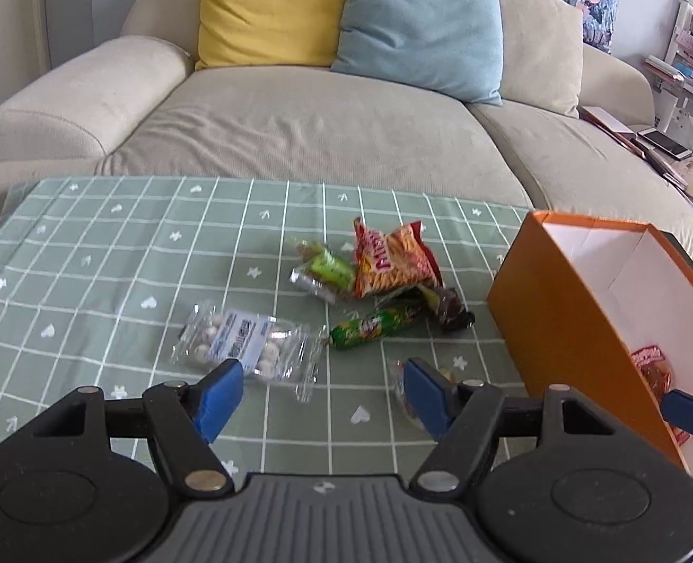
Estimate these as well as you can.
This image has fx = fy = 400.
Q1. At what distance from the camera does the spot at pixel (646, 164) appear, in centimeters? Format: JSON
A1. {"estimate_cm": 89.2}

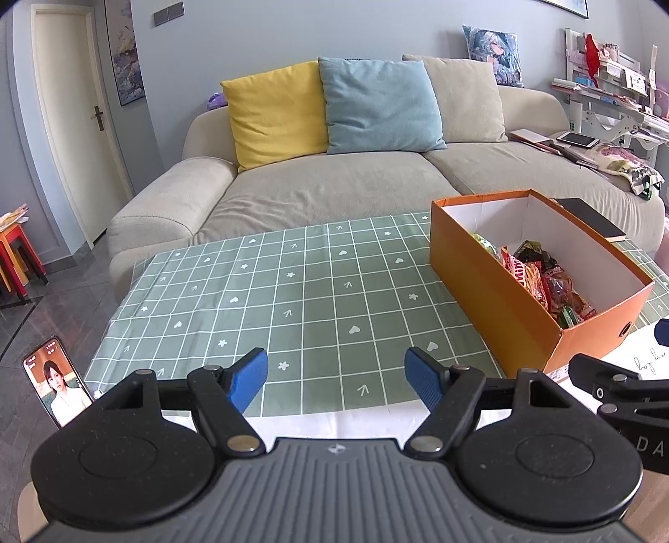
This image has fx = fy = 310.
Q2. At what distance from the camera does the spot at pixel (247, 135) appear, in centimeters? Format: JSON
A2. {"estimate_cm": 110.7}

